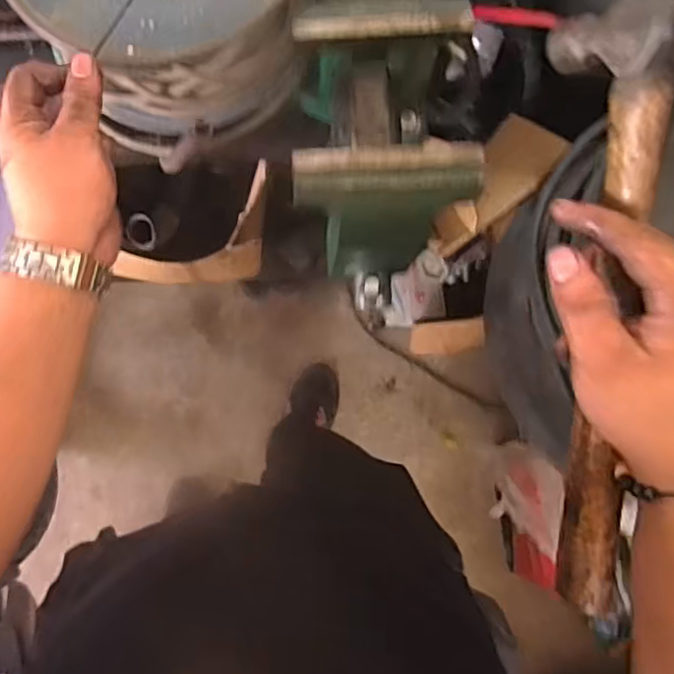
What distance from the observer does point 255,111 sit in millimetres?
546

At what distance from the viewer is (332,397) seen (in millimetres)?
1437

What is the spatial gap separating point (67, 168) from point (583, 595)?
385 mm

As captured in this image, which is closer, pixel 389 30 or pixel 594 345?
pixel 594 345

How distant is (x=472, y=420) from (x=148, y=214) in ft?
2.774

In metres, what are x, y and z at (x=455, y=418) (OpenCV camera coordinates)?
(0.241, 0.171, 1.430)

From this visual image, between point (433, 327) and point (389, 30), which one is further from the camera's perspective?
point (433, 327)

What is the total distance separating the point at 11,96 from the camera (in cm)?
32.7

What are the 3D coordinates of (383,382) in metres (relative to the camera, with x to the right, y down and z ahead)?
(0.091, 0.096, 1.437)

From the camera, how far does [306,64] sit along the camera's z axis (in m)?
0.532

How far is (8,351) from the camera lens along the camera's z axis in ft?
1.037

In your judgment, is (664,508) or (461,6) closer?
(664,508)

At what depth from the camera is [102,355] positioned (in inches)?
55.08

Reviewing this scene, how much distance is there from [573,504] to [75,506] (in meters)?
1.194

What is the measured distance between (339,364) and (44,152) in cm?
115.1

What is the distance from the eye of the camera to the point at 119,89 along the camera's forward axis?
20.35 inches

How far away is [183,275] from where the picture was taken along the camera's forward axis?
93.9 centimetres

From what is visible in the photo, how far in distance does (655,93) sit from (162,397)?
125.8cm

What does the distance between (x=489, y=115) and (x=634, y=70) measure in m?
0.799

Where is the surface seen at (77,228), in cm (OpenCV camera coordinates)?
(-14.6, -6.1, 32.8)

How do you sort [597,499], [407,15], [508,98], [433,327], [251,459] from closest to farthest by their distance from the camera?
[597,499] < [407,15] < [508,98] < [433,327] < [251,459]

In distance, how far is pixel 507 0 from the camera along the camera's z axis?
0.983 metres

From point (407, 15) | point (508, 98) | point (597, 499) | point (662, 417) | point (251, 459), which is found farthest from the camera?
point (251, 459)
